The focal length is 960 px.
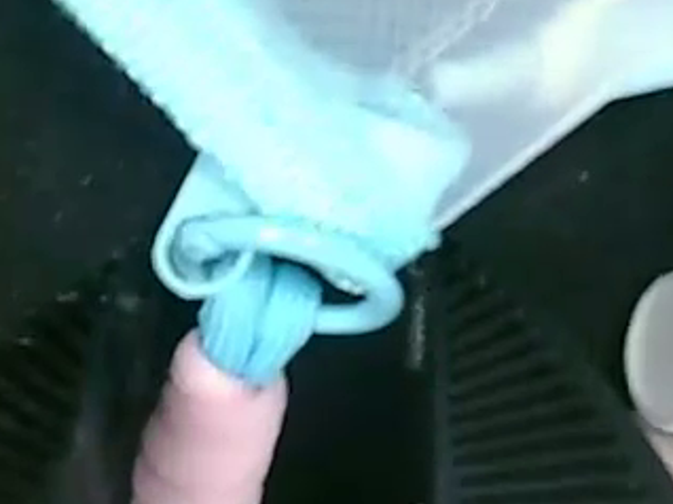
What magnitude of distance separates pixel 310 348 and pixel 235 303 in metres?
0.026

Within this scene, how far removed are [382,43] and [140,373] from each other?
0.050m

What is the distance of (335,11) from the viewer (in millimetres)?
114

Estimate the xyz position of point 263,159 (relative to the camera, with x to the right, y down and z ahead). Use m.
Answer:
(-0.008, -0.010, 0.104)

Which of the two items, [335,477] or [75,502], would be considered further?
[335,477]

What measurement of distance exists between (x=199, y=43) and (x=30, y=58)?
0.081ft

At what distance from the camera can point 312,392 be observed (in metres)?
0.136

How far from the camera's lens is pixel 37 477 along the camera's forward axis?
0.091 metres

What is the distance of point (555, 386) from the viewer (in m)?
0.104

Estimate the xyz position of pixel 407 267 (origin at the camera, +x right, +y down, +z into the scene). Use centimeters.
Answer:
(0.9, 0.2, 12.3)

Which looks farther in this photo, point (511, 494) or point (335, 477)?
point (335, 477)

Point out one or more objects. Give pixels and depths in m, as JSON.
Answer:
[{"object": "pink bead", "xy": [204, 464], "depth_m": 0.112}]

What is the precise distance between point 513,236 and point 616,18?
0.031 meters

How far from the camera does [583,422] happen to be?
99 mm

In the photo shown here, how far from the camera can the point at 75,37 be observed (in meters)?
0.110

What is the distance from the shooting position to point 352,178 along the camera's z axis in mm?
107

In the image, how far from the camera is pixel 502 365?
107 mm

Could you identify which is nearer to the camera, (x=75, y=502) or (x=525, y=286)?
(x=75, y=502)
